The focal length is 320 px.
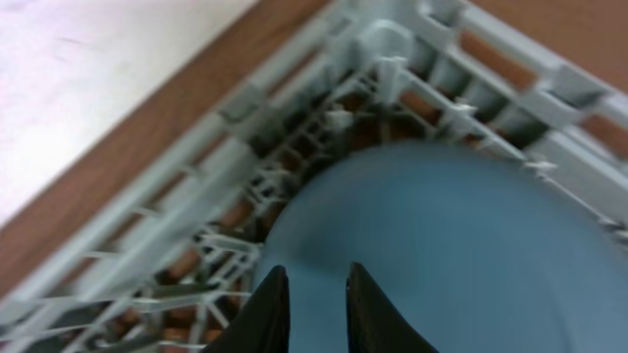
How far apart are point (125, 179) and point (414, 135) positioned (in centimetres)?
27.8

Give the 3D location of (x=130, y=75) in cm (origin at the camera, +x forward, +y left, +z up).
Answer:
(30.2, 17.2, 9.6)

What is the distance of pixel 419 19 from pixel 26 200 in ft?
1.296

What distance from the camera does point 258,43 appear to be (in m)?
0.309

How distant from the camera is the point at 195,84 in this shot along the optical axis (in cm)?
32.0

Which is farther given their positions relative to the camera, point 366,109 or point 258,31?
point 258,31

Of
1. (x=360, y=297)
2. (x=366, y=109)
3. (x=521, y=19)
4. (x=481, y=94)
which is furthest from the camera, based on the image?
(x=521, y=19)

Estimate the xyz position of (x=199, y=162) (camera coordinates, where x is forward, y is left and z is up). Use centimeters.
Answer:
(21.8, 7.6, 0.9)

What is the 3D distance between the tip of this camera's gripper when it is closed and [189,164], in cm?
14.7

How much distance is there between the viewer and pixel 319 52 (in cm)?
21.6

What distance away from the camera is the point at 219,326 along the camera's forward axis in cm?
25.1

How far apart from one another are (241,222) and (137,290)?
107mm

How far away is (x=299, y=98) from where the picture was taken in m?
0.238

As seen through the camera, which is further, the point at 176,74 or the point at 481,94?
the point at 176,74

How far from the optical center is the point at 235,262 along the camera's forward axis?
26.0 centimetres

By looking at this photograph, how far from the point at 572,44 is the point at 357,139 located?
21.3 centimetres

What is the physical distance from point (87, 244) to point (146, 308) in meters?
0.092

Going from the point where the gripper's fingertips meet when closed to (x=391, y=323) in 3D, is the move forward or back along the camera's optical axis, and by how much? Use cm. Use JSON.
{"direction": "back", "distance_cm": 3.1}

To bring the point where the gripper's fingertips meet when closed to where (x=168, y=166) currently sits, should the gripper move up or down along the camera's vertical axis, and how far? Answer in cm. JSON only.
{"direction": "up", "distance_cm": 4.0}

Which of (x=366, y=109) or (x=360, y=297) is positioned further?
(x=366, y=109)

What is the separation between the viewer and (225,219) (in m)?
0.272

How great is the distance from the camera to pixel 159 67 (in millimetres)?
318

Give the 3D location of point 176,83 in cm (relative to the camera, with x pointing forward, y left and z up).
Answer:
(32.8, 14.0, 9.5)

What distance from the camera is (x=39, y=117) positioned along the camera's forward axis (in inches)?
10.60

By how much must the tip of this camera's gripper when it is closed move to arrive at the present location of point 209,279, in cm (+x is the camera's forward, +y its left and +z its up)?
(16.6, 8.3, -5.1)

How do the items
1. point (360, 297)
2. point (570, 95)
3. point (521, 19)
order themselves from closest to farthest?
point (360, 297) < point (570, 95) < point (521, 19)

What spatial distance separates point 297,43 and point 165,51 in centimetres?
17.7
